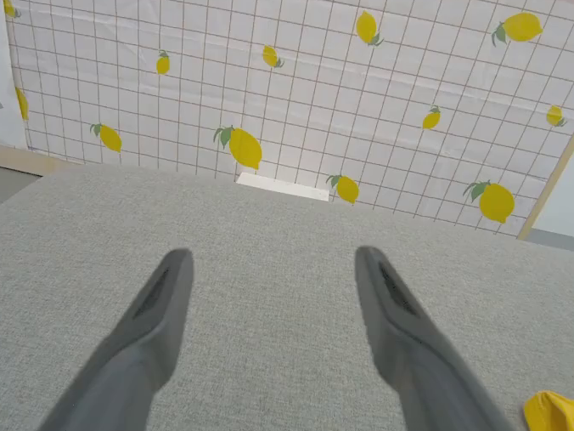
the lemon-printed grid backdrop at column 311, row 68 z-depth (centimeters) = 88
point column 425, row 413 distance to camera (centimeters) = 7
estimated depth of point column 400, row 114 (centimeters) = 91
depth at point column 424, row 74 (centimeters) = 87
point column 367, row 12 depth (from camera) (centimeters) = 82
